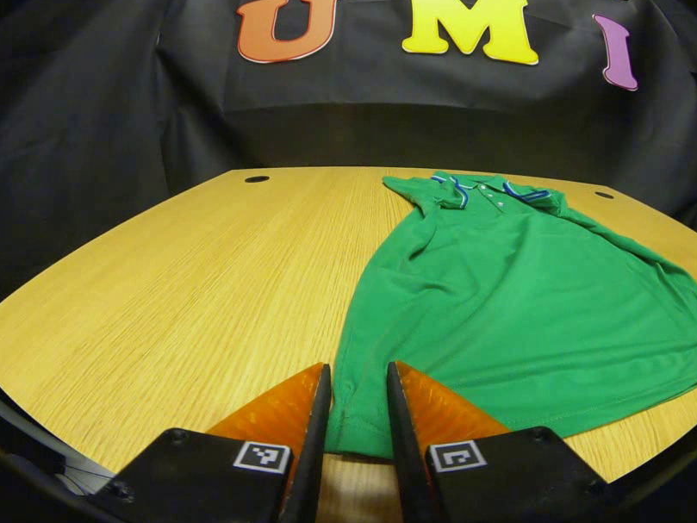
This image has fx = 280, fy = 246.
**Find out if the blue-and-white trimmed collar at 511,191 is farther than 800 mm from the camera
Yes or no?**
no

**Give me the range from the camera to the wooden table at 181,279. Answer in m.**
0.238 m

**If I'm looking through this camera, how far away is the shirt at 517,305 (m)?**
0.187 m

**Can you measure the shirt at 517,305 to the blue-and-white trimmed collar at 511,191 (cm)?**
31.6 cm

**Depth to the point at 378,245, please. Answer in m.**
0.281 m

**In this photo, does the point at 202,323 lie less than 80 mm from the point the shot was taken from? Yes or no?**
no

